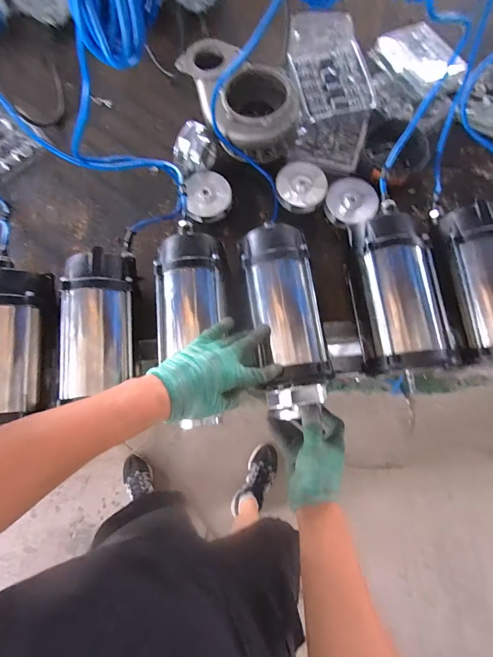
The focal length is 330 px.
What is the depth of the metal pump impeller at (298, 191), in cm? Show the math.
Endpoints: (275, 187), (328, 187)
True span: about 10.1 cm
Span in the image = 328 - 275 = 53 px
Depth = focal length * true span / span in the image = 330 * 10.1 / 53 = 62.9 cm
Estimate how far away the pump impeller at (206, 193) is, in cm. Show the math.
Endpoints: (208, 170), (208, 223)
True span: about 10.2 cm
Span in the image = 223 - 170 = 53 px
Depth = focal length * true span / span in the image = 330 * 10.2 / 53 = 63.5 cm
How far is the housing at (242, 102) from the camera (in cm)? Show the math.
Endpoints: (186, 49), (293, 138)
True span: about 28.1 cm
Span in the image = sqrt((293 - 186)^2 + (138 - 49)^2) = 139 px
Depth = focal length * true span / span in the image = 330 * 28.1 / 139 = 66.7 cm
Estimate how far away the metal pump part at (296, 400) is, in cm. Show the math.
Endpoints: (268, 408), (326, 398)
True span: about 8.8 cm
Span in the image = sqrt((326 - 268)^2 + (408 - 398)^2) = 59 px
Depth = focal length * true span / span in the image = 330 * 8.8 / 59 = 49.2 cm
